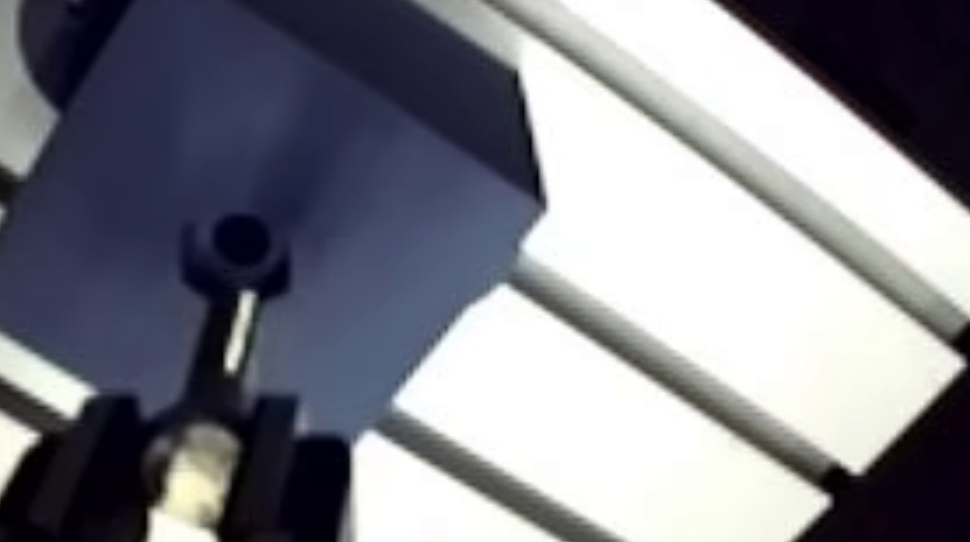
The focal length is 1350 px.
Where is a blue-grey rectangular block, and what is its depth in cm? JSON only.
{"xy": [288, 103], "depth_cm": 20.9}
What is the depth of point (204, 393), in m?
0.184
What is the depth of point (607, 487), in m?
0.329
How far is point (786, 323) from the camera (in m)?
0.308
